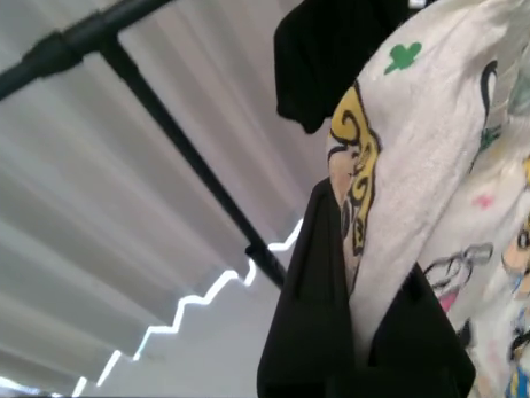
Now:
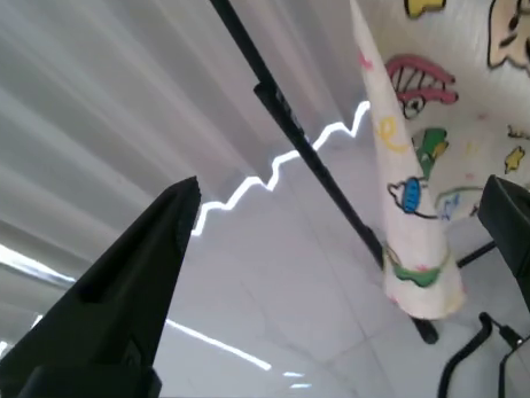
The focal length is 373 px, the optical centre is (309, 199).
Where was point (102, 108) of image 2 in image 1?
[84, 218]
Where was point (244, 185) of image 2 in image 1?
[222, 279]
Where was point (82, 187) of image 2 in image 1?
[57, 294]
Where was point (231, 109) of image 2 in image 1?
[209, 210]
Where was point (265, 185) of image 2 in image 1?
[242, 279]
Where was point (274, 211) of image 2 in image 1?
[252, 307]
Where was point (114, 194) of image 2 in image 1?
[90, 298]
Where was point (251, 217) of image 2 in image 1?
[229, 313]
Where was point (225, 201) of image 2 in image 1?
[202, 294]
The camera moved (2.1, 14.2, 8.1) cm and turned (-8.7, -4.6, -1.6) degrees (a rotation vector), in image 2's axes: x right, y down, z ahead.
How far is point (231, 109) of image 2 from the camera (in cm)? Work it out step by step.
In image 1: (209, 210)
Lens distortion: small
With the camera's turn undone = (209, 210) rotated by (8.7, 4.6, 1.6) degrees = (240, 151)
Shift in y = 151 - 109 = 42 px
Pixels from centre = 151 - 199 = -48 px
Depth = (focal length × move down - pixels from centre × move ahead) / shift = (373 × 14.2 - (-48) × 8.1) / 42 = (5296.6 - (-388.8)) / 42 = 5685.4 / 42 = 135.4 cm
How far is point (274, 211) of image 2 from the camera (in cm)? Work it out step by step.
In image 1: (252, 307)
Lens distortion: small
With the camera's turn undone = (252, 307) rotated by (8.7, 4.6, 1.6) degrees = (282, 246)
Shift in y = 246 - 211 = 35 px
Pixels from centre = 246 - 199 = 47 px
Depth = (focal length × move down - pixels from centre × move ahead) / shift = (373 × 14.2 - 47 × 8.1) / 35 = (5296.6 - 380.7) / 35 = 4915.9 / 35 = 140.5 cm
